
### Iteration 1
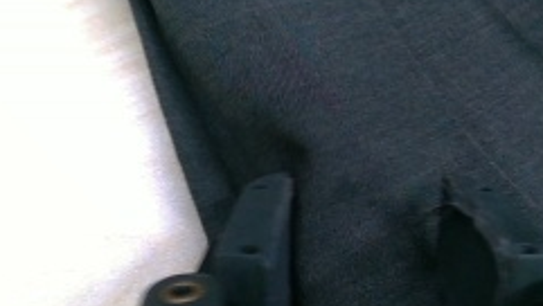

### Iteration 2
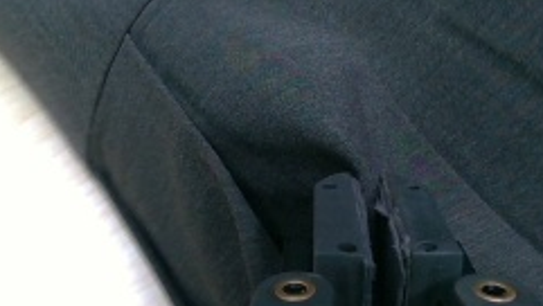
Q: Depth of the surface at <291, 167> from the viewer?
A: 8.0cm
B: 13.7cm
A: B
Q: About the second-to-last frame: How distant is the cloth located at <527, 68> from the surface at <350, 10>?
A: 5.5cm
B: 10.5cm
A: A
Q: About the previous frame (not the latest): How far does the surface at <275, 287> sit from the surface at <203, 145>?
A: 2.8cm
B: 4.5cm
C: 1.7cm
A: B
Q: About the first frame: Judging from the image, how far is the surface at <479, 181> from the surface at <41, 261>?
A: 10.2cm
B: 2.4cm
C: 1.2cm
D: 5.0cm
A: A
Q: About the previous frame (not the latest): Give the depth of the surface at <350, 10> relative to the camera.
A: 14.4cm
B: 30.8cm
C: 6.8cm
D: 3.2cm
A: A
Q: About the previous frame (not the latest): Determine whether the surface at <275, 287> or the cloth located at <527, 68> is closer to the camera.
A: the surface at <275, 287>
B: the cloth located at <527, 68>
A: A
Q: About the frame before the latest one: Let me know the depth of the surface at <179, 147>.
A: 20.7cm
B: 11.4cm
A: B
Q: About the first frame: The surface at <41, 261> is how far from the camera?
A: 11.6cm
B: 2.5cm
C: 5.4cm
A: A
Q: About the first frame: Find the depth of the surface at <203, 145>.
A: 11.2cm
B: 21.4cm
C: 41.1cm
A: A
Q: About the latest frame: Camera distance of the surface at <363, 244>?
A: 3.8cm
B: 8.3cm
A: B
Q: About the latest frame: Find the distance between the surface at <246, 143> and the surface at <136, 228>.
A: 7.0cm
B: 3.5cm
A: A
